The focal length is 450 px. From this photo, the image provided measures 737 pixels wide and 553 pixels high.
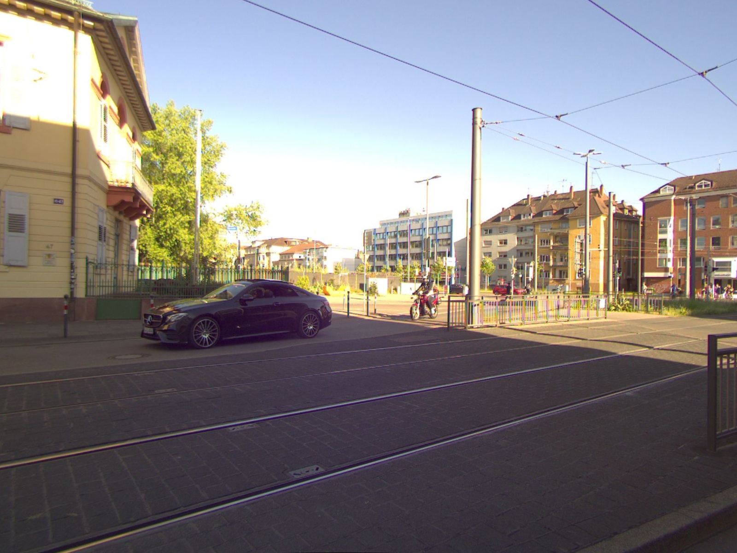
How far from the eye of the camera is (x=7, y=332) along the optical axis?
34.1ft

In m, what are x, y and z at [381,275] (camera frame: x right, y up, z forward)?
(1.52, 0.15, 56.62)

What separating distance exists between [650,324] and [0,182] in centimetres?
2019

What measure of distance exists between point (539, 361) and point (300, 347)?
434 cm

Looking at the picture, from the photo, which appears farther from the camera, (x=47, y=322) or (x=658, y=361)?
(x=47, y=322)

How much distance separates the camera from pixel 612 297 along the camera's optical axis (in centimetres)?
2371

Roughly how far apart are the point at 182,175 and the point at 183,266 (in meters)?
36.2

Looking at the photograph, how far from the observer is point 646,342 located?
10737 millimetres

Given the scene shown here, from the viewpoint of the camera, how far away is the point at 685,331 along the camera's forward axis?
13347 mm

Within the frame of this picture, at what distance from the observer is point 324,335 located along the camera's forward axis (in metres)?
11.3

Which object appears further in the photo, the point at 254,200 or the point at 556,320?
the point at 254,200

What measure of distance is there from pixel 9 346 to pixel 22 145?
6720 millimetres

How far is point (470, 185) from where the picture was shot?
14048 millimetres

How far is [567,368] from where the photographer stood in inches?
290

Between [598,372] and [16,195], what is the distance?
1501 centimetres

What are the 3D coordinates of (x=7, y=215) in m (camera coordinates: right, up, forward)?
(-10.25, 1.65, 12.31)

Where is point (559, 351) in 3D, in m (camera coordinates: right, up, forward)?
(3.71, -1.40, 9.07)

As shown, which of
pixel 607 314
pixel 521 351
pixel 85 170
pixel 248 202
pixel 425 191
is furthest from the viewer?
pixel 248 202

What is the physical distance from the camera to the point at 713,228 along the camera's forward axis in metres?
78.0

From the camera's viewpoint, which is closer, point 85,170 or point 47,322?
point 47,322

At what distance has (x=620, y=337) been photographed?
37.2 ft

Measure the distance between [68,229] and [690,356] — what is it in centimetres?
1588

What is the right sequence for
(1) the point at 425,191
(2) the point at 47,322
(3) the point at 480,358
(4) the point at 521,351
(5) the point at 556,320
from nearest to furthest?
(3) the point at 480,358 → (4) the point at 521,351 → (2) the point at 47,322 → (5) the point at 556,320 → (1) the point at 425,191
